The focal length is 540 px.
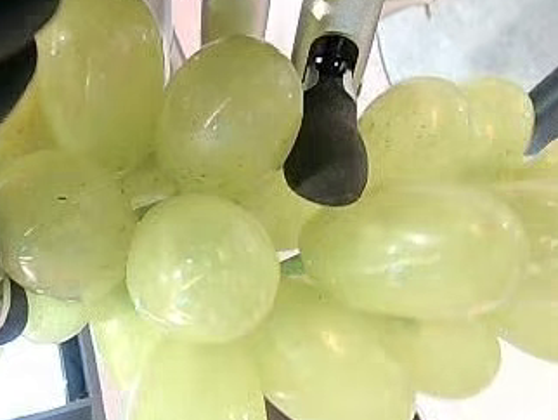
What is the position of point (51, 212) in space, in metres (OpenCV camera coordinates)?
(-0.039, 0.000, 0.089)

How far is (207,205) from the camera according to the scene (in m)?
0.088

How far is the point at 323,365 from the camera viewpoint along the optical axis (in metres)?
0.104

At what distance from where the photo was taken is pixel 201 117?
0.091 meters

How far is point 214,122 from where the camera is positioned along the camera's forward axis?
90mm

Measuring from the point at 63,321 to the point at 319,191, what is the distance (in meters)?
0.056

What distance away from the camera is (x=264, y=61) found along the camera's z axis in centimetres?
9.4

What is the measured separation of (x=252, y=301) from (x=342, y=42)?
0.192 ft

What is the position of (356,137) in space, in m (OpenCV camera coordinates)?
(0.014, -0.013, 0.104)

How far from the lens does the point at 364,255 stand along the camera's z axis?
0.103m

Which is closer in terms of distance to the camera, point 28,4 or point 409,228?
point 28,4

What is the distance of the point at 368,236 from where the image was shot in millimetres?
103

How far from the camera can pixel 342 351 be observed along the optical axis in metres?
0.106

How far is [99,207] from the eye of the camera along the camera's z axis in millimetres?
92

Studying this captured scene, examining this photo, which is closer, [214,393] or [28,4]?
[28,4]

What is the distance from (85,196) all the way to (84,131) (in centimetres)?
1.2

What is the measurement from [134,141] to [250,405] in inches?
2.09

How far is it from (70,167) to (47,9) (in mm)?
40

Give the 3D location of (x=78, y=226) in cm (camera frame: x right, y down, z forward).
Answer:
(-3.4, 0.3, 9.0)

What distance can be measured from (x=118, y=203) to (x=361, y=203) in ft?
0.149

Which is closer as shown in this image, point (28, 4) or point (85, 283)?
point (28, 4)
